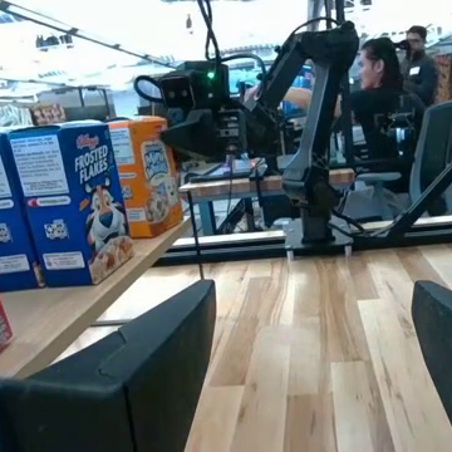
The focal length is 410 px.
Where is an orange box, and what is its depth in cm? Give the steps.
Location: (145, 156)
Endpoints: (136, 119), (159, 234)
Size in the image = √((159 - 136)² + (234 - 119)²) = 117 px
Physical size ≈ 12.2 cm
Distance = focal length × physical size / size in the image = 410 × 12.2 / 117 = 42.8 cm
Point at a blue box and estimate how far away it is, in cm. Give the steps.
Location: (63, 156)
Endpoints: (56, 125), (90, 282)
Size in the image = √((90 - 56)² + (282 - 125)²) = 161 px
Physical size ≈ 11.9 cm
Distance = focal length × physical size / size in the image = 410 × 11.9 / 161 = 30.3 cm
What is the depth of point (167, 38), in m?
3.996
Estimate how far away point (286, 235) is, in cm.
82.4
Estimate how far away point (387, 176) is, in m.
2.061
